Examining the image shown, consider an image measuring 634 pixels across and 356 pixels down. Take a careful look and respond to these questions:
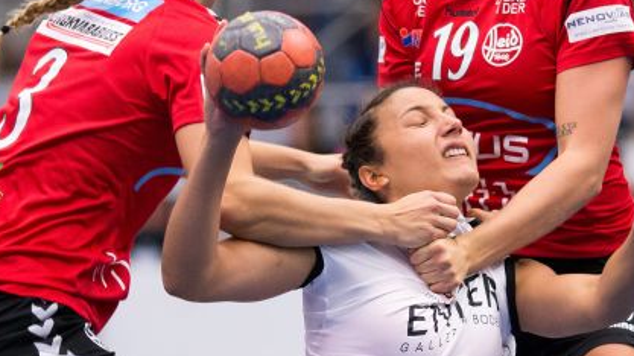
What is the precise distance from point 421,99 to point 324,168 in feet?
3.28

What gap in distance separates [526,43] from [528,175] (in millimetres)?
473

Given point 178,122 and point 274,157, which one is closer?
point 178,122

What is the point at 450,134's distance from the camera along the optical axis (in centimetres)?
900

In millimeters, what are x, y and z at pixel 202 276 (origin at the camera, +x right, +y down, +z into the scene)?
(-282, 242, 8293)

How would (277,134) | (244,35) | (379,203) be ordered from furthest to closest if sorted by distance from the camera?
1. (277,134)
2. (379,203)
3. (244,35)

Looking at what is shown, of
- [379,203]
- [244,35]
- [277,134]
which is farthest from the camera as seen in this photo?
[277,134]

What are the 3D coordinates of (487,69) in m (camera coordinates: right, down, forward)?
(0.49, -0.31, 9.71)

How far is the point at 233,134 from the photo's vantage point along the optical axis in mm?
7827

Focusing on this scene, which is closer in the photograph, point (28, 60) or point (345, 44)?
point (28, 60)

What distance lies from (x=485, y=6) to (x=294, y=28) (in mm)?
1998

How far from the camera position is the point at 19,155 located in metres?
8.61

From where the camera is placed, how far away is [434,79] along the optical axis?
9.87 m

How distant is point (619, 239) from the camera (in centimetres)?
1011

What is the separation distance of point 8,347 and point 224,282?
1.85 feet

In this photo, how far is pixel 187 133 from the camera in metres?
8.28

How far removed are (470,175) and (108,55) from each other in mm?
1019

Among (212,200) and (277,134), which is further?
(277,134)

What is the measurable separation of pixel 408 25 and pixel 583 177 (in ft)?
3.90

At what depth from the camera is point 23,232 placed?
8517 millimetres

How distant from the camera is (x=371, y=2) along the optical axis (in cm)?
2279

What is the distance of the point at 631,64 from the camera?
9.55 m

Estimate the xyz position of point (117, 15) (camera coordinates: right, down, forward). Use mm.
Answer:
(-523, -426, 8818)
